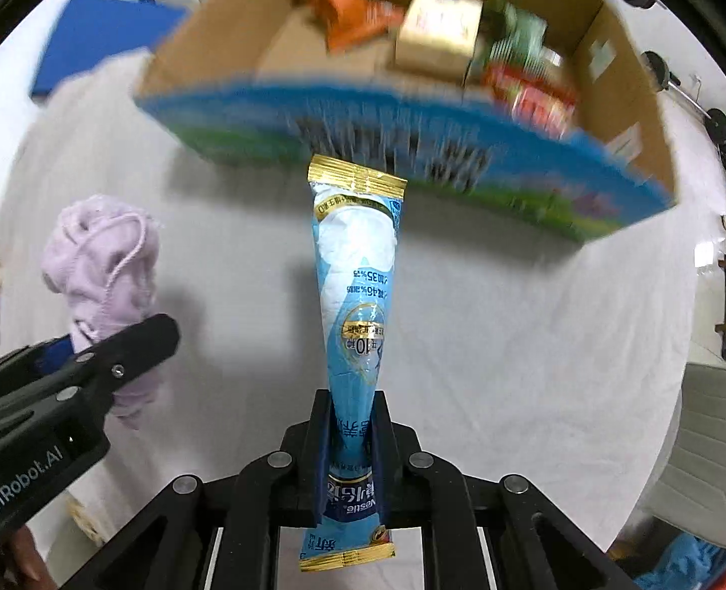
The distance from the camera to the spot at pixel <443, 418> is 9.4 inches.
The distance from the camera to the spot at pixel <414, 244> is 10.0 inches.
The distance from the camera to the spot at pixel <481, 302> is 9.6 inches.
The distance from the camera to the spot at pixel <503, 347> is 9.4 inches.
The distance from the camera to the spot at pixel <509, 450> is 9.1 inches.
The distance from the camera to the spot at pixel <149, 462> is 10.1 inches.
